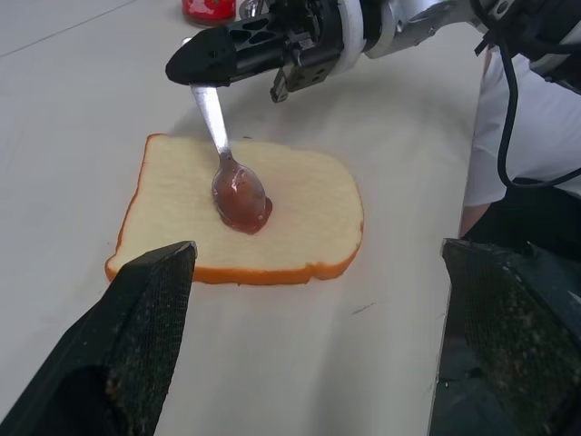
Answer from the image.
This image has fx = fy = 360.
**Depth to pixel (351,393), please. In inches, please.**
About 6.3 inches.

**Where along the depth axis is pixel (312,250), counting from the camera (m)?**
Depth: 0.197 meters.

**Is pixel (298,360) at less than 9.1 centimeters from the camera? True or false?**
false

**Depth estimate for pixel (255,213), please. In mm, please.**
Roughly 198 millimeters.

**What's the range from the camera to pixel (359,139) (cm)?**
It's about 28.4 centimeters away.

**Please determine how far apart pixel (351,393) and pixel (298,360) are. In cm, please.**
Straight line: 2.8 centimeters.

